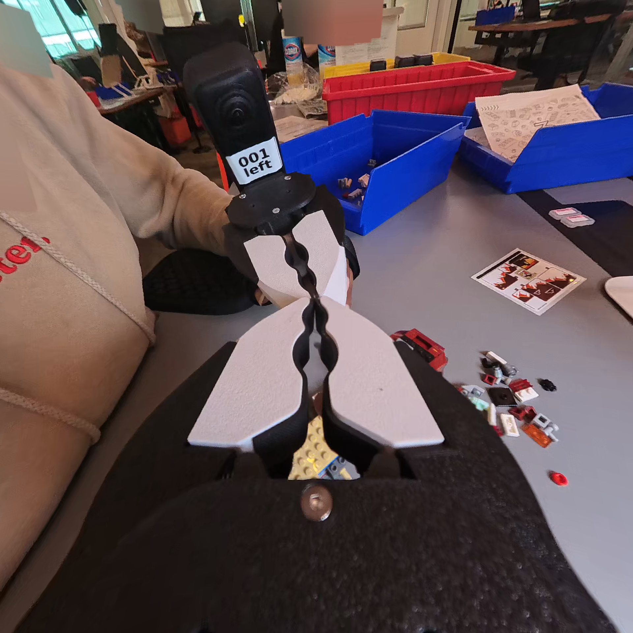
For pixel x=238, y=177 versus the sticker sheet seen at x=527, y=279, closer to the camera is pixel x=238, y=177.
Between pixel x=533, y=75 and pixel x=37, y=315, the more distant from the lens is pixel x=533, y=75.
From the sticker sheet seen at x=527, y=279 to pixel x=167, y=585 it is 410 millimeters.
Depth-wise, of pixel x=167, y=585 and pixel x=51, y=109, the nearer is pixel x=167, y=585.
The distance between the lens and pixel x=407, y=58 is 776 millimeters.
The camera sees pixel x=611, y=239 at a depth of 362 millimeters.
